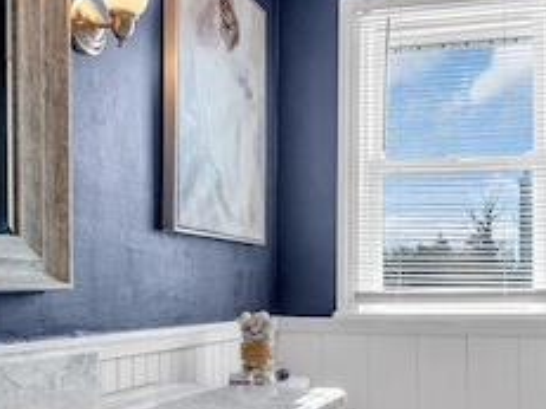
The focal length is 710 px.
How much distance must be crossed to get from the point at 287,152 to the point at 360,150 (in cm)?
30

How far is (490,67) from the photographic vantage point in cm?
269

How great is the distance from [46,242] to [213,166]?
2.58ft

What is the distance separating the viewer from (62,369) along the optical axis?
158 centimetres

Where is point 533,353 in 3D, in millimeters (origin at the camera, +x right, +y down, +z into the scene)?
(943, 538, 2428)

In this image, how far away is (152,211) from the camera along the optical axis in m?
2.06

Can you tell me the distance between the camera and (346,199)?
9.18 ft

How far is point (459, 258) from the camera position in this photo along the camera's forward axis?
104 inches

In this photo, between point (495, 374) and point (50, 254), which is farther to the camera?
point (495, 374)

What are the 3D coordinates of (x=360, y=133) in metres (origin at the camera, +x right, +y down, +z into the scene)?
(0.35, -0.27, 2.82)

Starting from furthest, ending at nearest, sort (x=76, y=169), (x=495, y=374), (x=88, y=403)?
(x=495, y=374)
(x=76, y=169)
(x=88, y=403)

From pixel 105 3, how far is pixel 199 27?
1.54ft

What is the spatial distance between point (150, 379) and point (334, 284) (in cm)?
102

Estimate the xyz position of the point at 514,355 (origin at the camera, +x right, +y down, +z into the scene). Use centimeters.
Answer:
(88, 55, 245)

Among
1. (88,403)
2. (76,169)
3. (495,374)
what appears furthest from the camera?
(495,374)

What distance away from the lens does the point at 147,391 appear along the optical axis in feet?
5.81

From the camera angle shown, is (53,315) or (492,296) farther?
(492,296)

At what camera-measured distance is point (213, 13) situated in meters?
2.38

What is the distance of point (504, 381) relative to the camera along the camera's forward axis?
2.45 meters

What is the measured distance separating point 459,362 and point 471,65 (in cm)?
114

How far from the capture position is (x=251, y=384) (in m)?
1.90

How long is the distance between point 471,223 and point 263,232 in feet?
2.59

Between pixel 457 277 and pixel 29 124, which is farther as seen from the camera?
pixel 457 277
